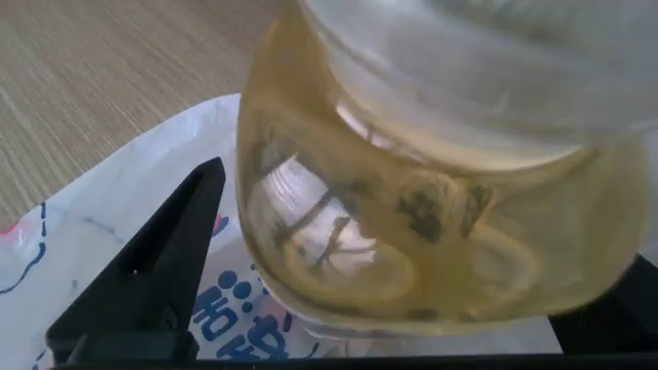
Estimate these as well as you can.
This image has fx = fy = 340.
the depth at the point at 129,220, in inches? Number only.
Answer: 6.2
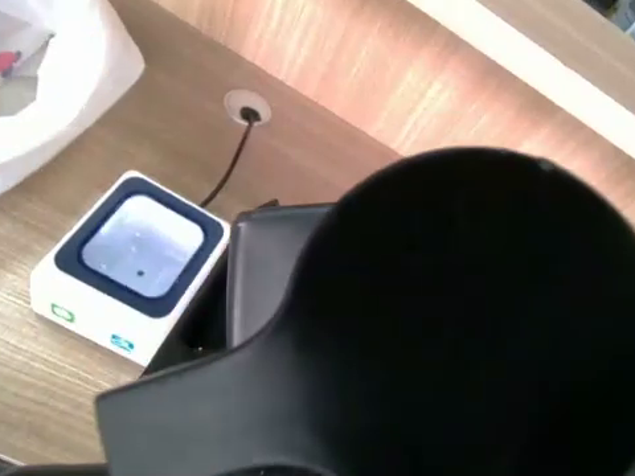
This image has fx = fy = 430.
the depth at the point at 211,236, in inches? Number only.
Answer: 15.5
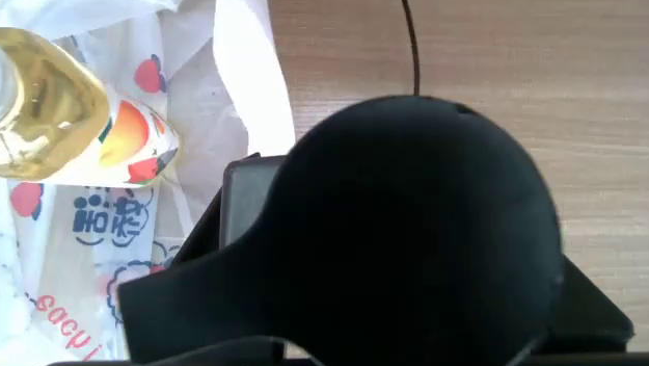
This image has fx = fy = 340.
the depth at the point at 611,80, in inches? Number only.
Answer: 13.0
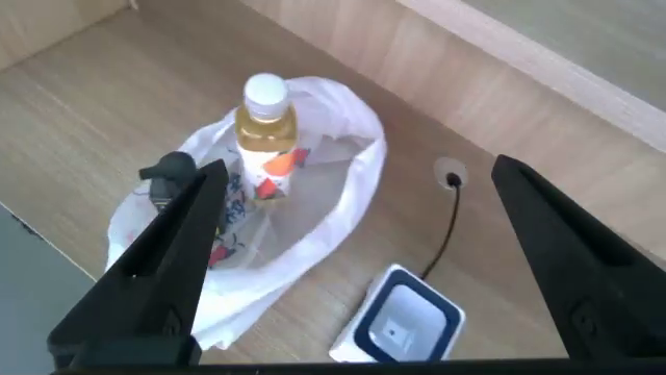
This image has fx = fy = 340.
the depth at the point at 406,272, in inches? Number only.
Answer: 15.3
